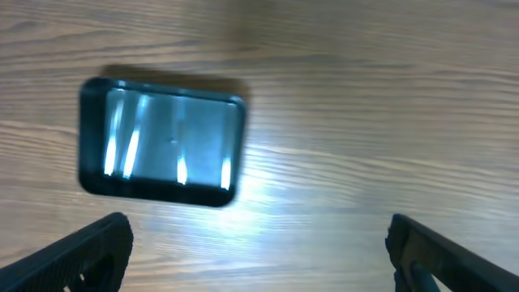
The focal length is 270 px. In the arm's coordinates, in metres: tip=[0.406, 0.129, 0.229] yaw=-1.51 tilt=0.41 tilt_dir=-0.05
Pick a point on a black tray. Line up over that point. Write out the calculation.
Black tray: at (87, 146)
Where the gripper would land: (251, 155)
Error right in the image ≈ -0.192 m
Error up in the image ≈ 0.009 m
Image right, in the arm's axes = (cos(yaw), sin(yaw)) = (cos(-1.51), sin(-1.51)) = (0.061, -0.998)
Image up, in the arm's axes = (-sin(yaw), cos(yaw)) = (0.998, 0.061)
Move = error right × image right + error up × image up = -0.192 × (0.061, -0.998) + 0.009 × (0.998, 0.061) = (-0.003, 0.192) m
New position = tip + move = (0.406, 0.129) + (-0.003, 0.192) = (0.403, 0.321) m
Length of the move = √((-0.003)² + 0.192²) = 0.192 m
Already lined up (within 0.02 m)? 0.192 ≥ 0.02, so no
